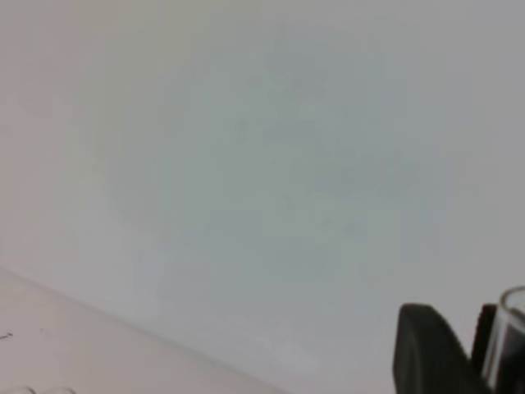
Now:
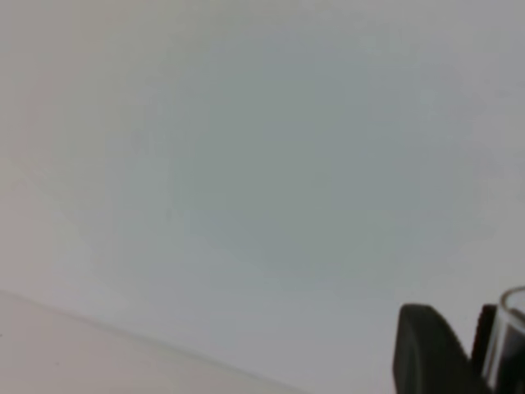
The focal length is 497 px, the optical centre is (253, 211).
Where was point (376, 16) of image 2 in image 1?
[383, 89]
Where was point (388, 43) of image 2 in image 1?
[392, 112]
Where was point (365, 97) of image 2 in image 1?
[370, 155]
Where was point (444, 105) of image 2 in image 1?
[438, 168]
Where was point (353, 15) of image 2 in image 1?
[363, 86]
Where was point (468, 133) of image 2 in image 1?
[459, 193]
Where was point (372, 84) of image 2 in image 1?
[377, 145]
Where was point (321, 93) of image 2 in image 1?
[332, 149]
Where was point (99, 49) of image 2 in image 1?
[137, 94]
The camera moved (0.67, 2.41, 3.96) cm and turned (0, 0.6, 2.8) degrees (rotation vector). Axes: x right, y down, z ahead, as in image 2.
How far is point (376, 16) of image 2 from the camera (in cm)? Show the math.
Match in image 1: (383, 89)
Lens distortion: small
Corrected for the turn = (383, 89) rotated by (0, -0.6, -2.8) degrees = (371, 83)
Shift in y = 83 - 16 = 67 px
Pixels from centre = 83 - 211 = -128 px
Depth = (focal length × move down - pixels from centre × move ahead) / shift = (497 × 2.41 - (-128) × 3.96) / 67 = (1197.77 - (-506.88)) / 67 = 1704.65 / 67 = 25.4 cm
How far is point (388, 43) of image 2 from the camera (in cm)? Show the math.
Match in image 1: (392, 112)
Lens distortion: small
Corrected for the turn = (392, 112) rotated by (0, -0.6, -2.8) degrees = (381, 106)
Shift in y = 106 - 43 = 63 px
Pixels from centre = 106 - 211 = -105 px
Depth = (focal length × move down - pixels from centre × move ahead) / shift = (497 × 2.41 - (-105) × 3.96) / 63 = (1197.77 - (-415.8)) / 63 = 1613.57 / 63 = 25.6 cm
